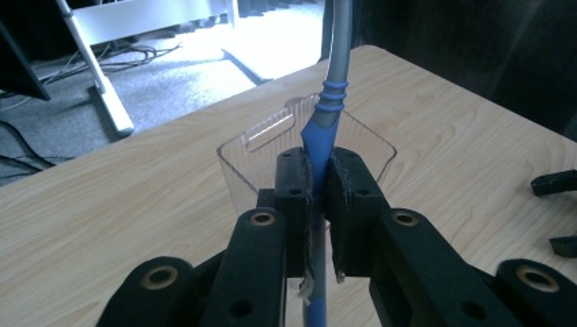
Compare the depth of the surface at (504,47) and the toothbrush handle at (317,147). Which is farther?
the surface at (504,47)
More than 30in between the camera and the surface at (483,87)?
yes
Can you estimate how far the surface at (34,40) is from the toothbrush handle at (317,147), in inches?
roughly 84.3in
